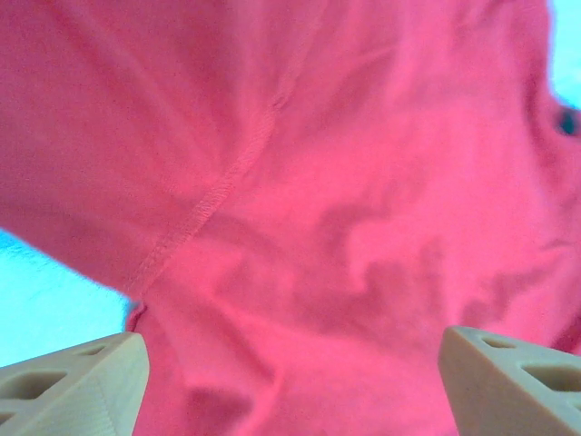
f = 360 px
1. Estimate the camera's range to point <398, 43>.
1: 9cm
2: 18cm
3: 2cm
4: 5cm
2
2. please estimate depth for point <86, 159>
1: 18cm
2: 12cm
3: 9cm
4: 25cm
2
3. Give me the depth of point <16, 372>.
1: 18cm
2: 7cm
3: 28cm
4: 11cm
2
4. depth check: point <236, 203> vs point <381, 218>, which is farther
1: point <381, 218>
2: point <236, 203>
1
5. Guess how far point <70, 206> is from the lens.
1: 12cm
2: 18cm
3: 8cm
1
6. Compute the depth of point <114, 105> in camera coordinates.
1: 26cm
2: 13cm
2
